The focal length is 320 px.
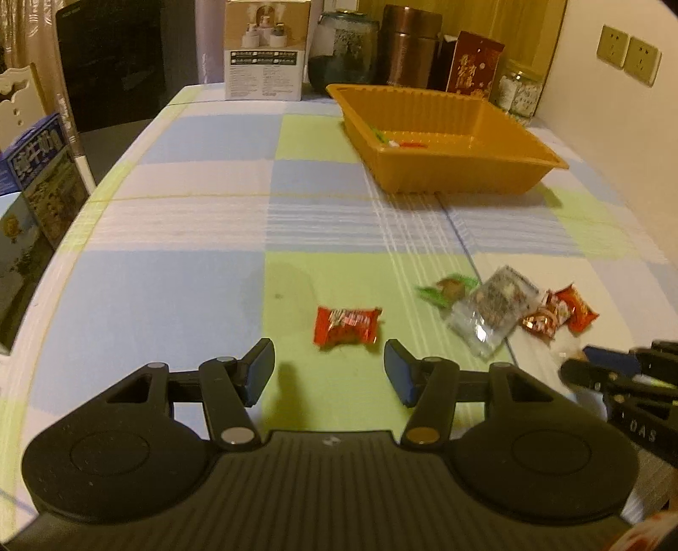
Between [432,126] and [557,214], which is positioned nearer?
[557,214]

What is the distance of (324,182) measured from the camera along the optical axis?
1.061 feet

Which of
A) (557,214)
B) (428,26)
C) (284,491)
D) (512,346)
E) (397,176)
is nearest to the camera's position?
(284,491)

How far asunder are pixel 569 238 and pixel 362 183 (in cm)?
26.7

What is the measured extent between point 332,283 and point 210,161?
0.221 metres

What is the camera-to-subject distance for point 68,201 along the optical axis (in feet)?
1.958

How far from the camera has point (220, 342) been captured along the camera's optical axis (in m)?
0.191

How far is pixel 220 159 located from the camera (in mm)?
340

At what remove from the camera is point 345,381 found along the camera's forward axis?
0.183 m

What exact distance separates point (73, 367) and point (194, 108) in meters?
0.450

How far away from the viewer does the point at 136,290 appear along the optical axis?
0.208m

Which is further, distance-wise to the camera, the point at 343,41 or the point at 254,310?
the point at 343,41

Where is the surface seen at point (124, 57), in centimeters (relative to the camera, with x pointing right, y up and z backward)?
(-48.9, 50.2, -50.4)

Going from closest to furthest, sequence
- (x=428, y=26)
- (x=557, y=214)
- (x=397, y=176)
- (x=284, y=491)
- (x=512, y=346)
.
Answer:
(x=284, y=491) < (x=512, y=346) < (x=397, y=176) < (x=557, y=214) < (x=428, y=26)

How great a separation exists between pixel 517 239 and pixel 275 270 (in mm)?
249

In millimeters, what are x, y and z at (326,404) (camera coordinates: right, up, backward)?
(-3, -79, -172)

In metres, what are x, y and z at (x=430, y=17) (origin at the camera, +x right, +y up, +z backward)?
(0.180, 0.450, -0.413)

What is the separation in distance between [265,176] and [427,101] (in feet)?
0.928

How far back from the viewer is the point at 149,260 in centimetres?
23.0

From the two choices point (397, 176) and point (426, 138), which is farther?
point (426, 138)

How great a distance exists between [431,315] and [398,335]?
0.106 feet

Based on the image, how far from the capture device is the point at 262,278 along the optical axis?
230mm

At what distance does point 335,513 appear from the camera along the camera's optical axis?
40 millimetres
